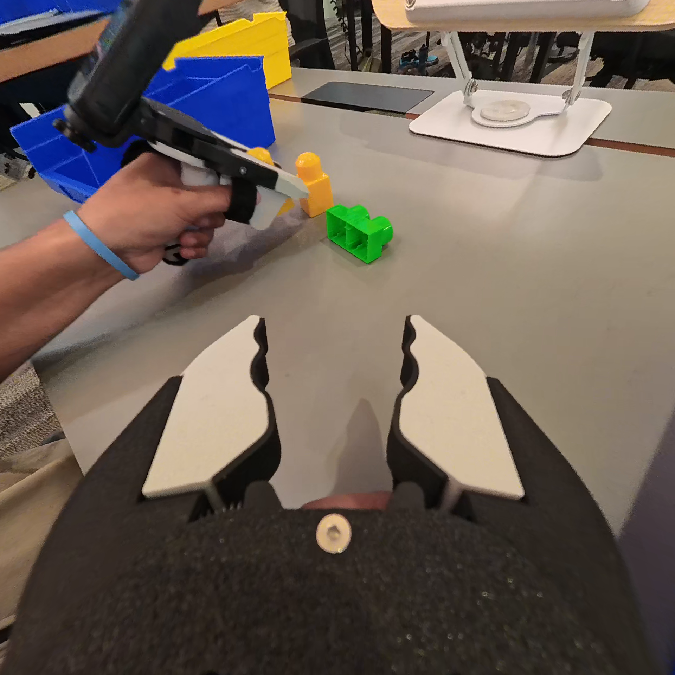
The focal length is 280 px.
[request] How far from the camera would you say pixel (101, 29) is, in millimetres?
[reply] About 536 millimetres.
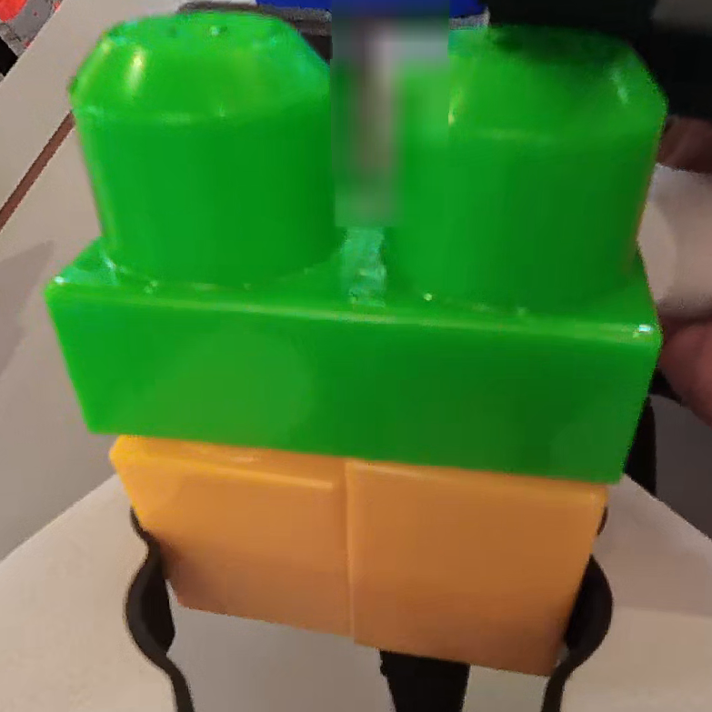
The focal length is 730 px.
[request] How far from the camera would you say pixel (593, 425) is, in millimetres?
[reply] About 79 millimetres.
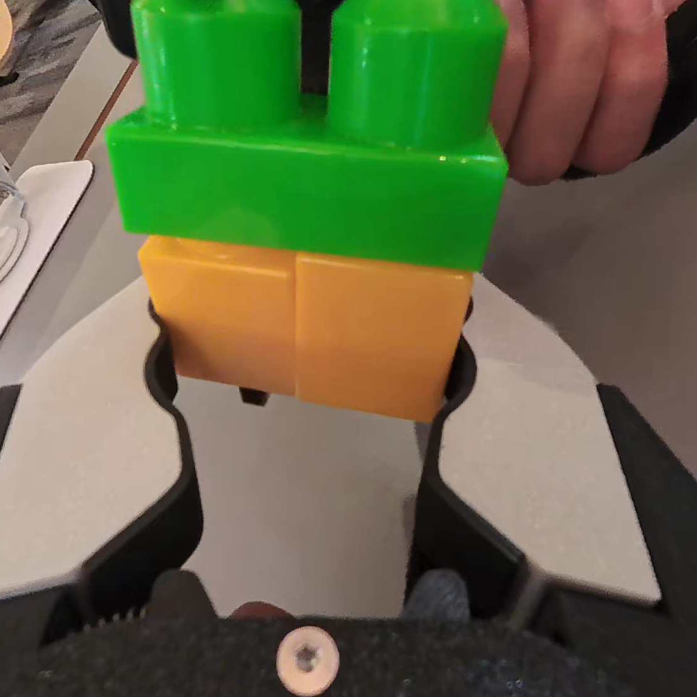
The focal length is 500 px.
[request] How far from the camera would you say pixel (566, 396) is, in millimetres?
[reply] About 89 millimetres.
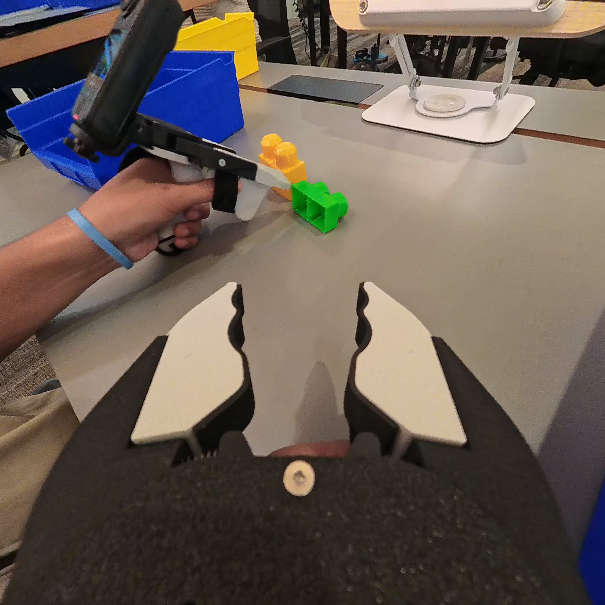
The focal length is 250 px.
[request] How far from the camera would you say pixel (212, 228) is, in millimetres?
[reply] About 319 millimetres.
